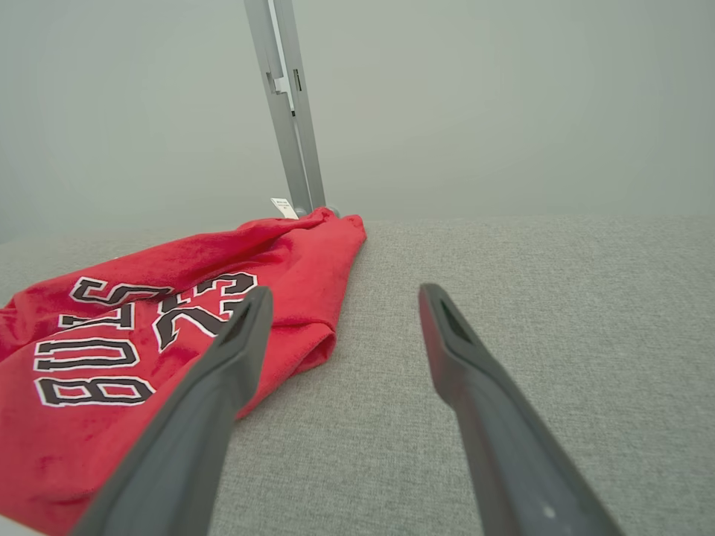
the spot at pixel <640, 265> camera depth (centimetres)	30.0
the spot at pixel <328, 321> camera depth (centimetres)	24.3
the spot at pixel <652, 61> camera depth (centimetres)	55.4
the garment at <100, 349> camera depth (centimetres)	23.8
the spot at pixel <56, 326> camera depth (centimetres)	24.7
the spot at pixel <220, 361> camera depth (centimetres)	7.8
